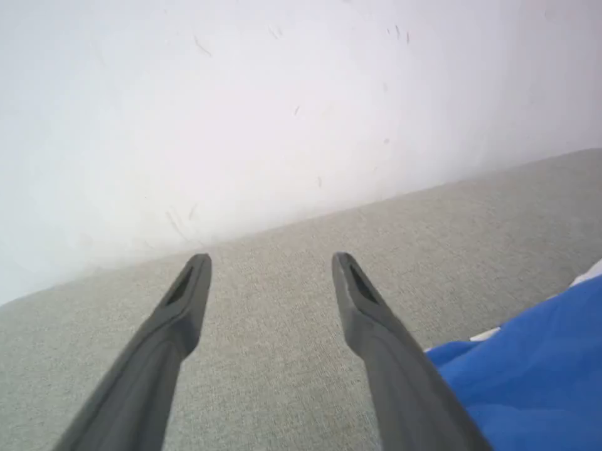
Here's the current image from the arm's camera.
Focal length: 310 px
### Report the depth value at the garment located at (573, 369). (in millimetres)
The camera is 189mm from the garment located at (573, 369).

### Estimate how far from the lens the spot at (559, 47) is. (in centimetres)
53.5cm, roughly.

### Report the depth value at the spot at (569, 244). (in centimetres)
Looks like 31.8cm.

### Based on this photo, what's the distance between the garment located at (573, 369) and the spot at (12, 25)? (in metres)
About 0.608m, straight-line.

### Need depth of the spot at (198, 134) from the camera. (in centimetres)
Somewhere near 44.9cm.

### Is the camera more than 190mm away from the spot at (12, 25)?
yes

